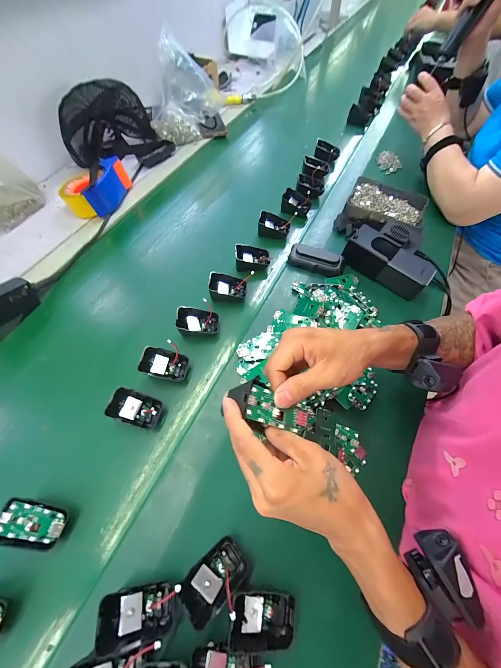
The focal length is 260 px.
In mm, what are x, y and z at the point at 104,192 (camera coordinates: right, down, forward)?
(-322, -312, 565)

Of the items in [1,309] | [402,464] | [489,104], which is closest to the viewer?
[402,464]

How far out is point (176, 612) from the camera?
0.268 m

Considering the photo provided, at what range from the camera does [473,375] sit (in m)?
0.282

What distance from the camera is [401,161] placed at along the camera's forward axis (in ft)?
2.300

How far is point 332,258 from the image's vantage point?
0.491m

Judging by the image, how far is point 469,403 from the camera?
25.9 cm

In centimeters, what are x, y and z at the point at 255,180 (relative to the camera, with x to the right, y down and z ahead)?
(2.0, -57.4, 95.7)

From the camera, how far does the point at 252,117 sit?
0.915 metres

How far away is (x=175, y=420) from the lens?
37.6cm

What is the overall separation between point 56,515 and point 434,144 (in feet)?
3.185

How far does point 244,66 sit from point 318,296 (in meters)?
1.213

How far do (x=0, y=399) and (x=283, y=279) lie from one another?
68.5 cm

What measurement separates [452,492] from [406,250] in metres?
0.396

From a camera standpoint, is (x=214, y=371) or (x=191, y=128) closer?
(x=214, y=371)

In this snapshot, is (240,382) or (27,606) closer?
(240,382)

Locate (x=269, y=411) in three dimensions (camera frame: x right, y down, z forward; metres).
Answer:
(0.018, 0.074, 0.242)

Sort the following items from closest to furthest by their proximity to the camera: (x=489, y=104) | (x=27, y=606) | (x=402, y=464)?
(x=402, y=464), (x=27, y=606), (x=489, y=104)

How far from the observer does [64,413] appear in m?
0.665

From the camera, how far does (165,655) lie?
0.781 ft

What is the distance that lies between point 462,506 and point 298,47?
135.3 centimetres

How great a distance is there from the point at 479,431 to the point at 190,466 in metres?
0.315

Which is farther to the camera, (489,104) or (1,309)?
(489,104)
